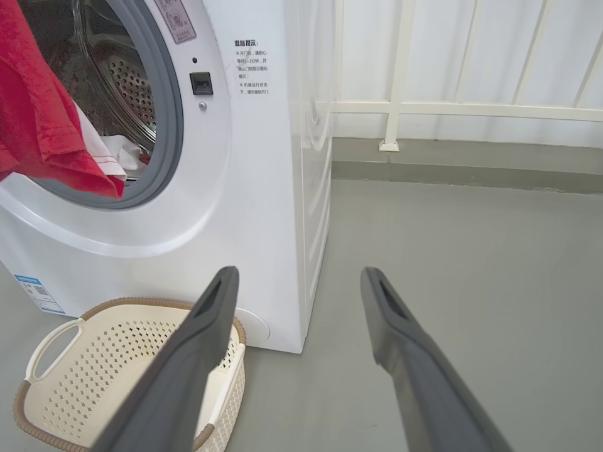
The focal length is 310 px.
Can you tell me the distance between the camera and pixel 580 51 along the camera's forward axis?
3.074 ft

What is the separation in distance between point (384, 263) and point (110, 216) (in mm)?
586

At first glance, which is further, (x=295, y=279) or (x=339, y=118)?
(x=339, y=118)

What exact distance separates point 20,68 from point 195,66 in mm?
146

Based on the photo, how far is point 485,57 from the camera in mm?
997

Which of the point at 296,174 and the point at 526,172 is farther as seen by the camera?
the point at 526,172

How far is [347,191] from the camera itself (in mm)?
1040

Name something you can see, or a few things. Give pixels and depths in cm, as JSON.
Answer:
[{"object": "white railing", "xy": [452, 109], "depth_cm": 103.7}, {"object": "basket", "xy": [95, 377], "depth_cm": 48.8}]

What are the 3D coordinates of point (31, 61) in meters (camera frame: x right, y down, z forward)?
(-0.188, -0.115, 0.199)

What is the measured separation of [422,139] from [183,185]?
42.88 inches

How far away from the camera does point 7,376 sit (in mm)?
534

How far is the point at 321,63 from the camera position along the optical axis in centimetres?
42.9

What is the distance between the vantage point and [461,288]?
682 millimetres

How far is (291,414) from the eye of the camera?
1.569 ft

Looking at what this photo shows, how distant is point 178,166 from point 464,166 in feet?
3.222

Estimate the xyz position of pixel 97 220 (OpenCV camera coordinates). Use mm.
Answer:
(-313, -9, 455)

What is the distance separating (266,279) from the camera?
1.430 ft

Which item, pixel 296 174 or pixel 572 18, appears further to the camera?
pixel 572 18
